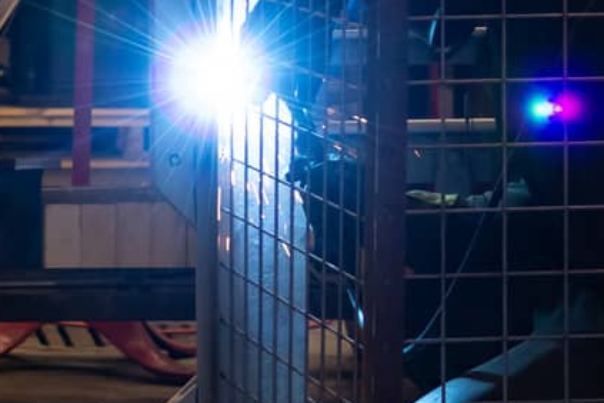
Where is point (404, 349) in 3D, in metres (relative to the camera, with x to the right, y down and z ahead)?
(0.11, 0.16, 4.37)

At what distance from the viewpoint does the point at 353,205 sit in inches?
191

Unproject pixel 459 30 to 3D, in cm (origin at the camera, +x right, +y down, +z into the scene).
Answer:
(19, -20, 488)

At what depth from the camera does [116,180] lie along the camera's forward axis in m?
10.9

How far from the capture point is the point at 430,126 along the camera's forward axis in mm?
6329

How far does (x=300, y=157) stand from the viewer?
476 centimetres

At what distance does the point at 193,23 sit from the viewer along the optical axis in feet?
18.1

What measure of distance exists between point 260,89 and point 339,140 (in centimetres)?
53

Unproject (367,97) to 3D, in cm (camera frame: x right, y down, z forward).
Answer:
(7, -10, 410)

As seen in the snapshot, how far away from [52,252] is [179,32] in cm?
246

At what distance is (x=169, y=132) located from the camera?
5687mm

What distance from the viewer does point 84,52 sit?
32.5 feet

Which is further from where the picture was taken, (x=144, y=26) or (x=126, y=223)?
(x=144, y=26)

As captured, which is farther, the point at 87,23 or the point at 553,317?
the point at 87,23

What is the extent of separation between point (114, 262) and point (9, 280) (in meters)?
0.99

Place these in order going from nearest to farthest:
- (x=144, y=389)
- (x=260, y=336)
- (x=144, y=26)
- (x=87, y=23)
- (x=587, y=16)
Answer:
(x=587, y=16)
(x=260, y=336)
(x=144, y=389)
(x=87, y=23)
(x=144, y=26)

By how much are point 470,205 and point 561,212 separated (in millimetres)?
378

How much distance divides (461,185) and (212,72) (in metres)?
1.62

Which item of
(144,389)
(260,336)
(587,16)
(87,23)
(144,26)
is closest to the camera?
(587,16)

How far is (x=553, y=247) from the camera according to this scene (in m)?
4.57

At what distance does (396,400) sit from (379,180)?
22 centimetres

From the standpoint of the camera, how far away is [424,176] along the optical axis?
690cm

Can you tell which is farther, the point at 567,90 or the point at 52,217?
the point at 52,217
